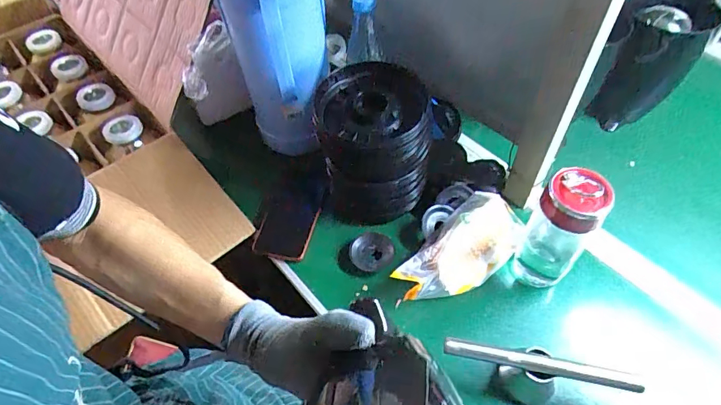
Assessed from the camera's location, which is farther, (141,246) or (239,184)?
(239,184)

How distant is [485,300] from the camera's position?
57.7 centimetres

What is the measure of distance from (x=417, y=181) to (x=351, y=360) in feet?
1.166

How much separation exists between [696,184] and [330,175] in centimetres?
66.7

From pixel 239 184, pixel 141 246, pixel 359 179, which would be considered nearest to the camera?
pixel 141 246

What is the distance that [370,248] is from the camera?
2.024ft

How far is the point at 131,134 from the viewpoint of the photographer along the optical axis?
700 mm

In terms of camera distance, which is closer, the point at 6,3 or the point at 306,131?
the point at 306,131

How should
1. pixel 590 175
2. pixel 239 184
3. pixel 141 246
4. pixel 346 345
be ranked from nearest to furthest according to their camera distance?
pixel 346 345 < pixel 141 246 < pixel 590 175 < pixel 239 184

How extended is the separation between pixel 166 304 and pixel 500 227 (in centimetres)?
42.7

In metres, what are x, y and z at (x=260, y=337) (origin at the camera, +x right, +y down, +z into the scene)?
(-0.078, 0.105, 0.353)

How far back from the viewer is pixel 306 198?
2.216 ft

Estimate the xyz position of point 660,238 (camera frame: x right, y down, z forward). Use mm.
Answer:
(565, 69, 851)

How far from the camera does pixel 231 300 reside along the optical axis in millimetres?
375

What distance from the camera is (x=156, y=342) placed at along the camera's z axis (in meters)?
0.606

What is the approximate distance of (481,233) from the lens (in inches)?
23.32

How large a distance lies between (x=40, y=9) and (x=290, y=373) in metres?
1.082

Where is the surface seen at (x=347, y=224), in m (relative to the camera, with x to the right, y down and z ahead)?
(-0.019, 0.032, 0.666)

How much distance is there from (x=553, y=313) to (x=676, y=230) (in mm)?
428

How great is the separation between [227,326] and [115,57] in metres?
0.623

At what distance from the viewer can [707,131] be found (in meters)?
0.765

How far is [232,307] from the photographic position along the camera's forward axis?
0.373 meters

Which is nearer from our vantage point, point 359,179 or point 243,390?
point 243,390
